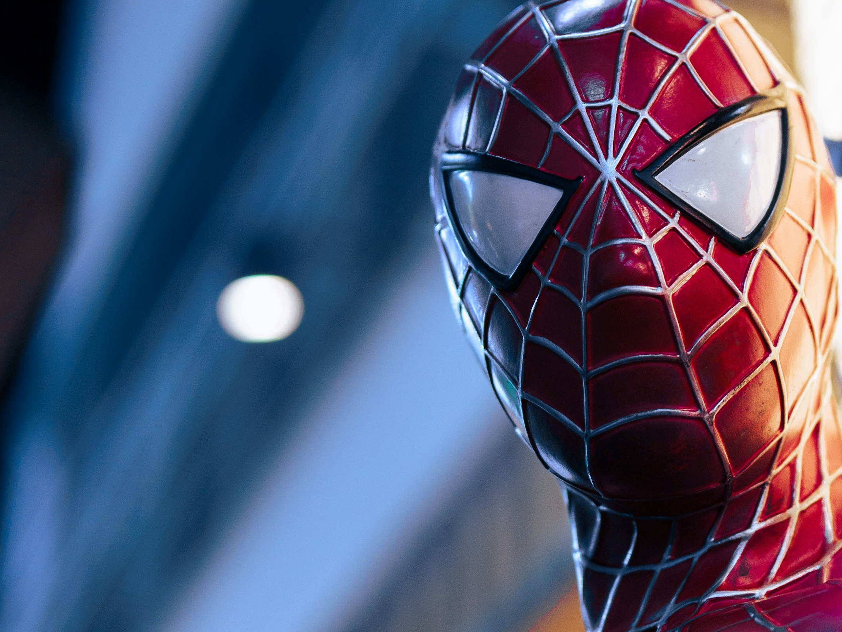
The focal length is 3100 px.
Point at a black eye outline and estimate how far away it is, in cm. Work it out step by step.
Pixel: (706, 135)
Endpoints: (686, 215), (786, 90)
Apparent span = sqrt((786 - 686)**2 + (215 - 90)**2) = 160 px
Actual span ~ 7.6 cm
Distance = focal length * actual span / apparent span = 3100 * 7.6 / 160 = 147.2 cm
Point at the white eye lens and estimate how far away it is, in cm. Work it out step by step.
Pixel: (731, 174)
Endpoints: (690, 210), (783, 126)
Apparent span = sqrt((783 - 690)**2 + (210 - 126)**2) = 125 px
Actual span ~ 5.8 cm
Distance = focal length * actual span / apparent span = 3100 * 5.8 / 125 = 143.8 cm
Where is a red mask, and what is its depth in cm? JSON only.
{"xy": [640, 242], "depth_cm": 141.9}
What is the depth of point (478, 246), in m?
1.46
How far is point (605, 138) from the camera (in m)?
1.44
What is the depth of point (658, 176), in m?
1.43
